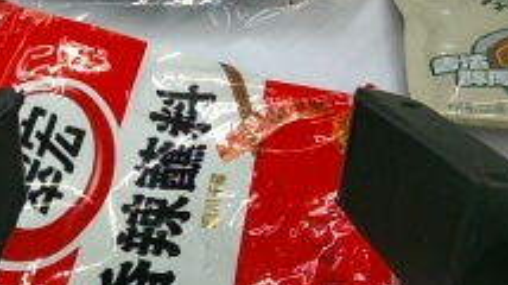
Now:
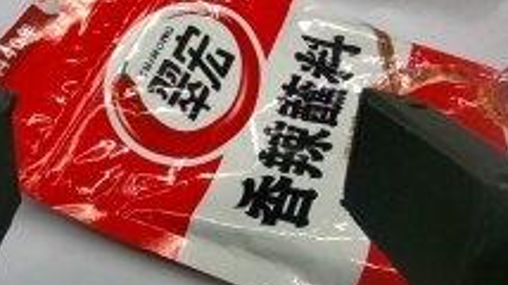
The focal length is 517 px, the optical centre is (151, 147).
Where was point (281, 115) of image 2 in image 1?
[139, 186]
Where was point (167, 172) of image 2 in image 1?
[20, 279]
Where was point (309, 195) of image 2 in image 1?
[167, 279]
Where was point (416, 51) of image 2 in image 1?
[269, 89]
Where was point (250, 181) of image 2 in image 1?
[108, 272]
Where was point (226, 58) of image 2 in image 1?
[77, 134]
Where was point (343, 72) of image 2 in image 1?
[201, 124]
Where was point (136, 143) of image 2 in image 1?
out of view
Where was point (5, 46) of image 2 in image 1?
out of view
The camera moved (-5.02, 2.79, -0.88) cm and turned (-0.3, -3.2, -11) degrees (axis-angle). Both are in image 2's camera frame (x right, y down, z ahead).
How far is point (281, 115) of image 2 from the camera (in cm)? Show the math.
Match in image 1: (139, 186)
Lens distortion: small
Without the rotation = (139, 186) rotated by (0.3, 3.2, 11) degrees = (161, 183)
Parallax in x = 161 - 281 = -120 px
Pixels from centre = 161 - 151 = 10 px
Depth = (focal length * move right - pixels from centre * move ahead) / parallax = (517 * (-5.02) - 10 * (-0.88)) / (-120) = (-2595.34 - (-8.8)) / (-120) = -2586.54 / (-120) = 21.6 cm
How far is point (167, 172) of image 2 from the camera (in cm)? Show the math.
Match in image 1: (20, 279)
Lens distortion: small
Without the rotation = (20, 279) rotated by (0.3, 3.2, 11) degrees = (28, 250)
Parallax in x = 28 - 167 = -139 px
Pixels from centre = 28 - 151 = -123 px
Depth = (focal length * move right - pixels from centre * move ahead) / parallax = (517 * (-5.02) - (-123) * (-0.88)) / (-139) = (-2595.34 - 108.24) / (-139) = -2703.58 / (-139) = 19.5 cm
